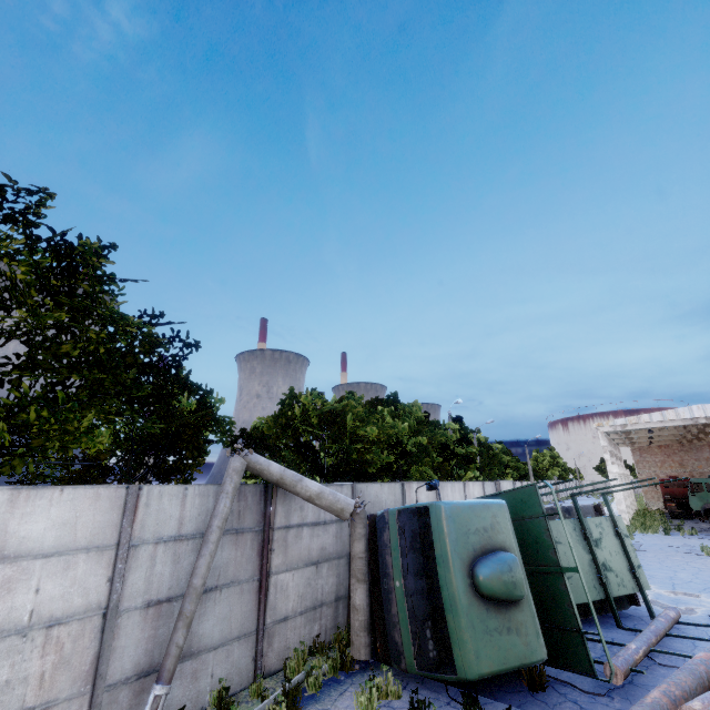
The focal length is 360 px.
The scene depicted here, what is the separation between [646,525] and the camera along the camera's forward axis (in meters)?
28.5

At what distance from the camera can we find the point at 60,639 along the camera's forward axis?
16.6ft

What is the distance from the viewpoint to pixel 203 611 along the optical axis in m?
6.59

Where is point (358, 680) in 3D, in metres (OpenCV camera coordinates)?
(0.08, 6.53, 7.12)

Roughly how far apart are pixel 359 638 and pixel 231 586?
2.96 m

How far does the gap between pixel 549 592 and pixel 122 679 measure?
7757 mm

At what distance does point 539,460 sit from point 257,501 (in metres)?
85.9

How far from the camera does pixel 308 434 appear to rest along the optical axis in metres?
14.5

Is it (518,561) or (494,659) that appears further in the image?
(518,561)

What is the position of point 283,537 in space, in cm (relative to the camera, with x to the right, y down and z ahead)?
(-164, 418, 812)

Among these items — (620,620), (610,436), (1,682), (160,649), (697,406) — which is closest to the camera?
(1,682)

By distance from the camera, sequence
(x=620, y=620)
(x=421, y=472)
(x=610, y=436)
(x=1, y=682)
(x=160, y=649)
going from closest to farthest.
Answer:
(x=1, y=682)
(x=160, y=649)
(x=620, y=620)
(x=421, y=472)
(x=610, y=436)

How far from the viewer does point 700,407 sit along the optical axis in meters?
26.7

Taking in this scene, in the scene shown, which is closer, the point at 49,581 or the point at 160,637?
the point at 49,581

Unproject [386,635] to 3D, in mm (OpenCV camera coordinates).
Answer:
(689, 6106, 7738)

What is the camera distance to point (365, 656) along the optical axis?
742 centimetres

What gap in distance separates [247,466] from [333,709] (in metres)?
4.54

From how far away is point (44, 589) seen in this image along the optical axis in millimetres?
5074

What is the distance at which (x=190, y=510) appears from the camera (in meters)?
6.81

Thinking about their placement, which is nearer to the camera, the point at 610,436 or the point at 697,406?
the point at 697,406

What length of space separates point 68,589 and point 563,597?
861cm

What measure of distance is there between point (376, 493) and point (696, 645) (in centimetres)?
828

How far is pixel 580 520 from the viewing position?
10633 millimetres
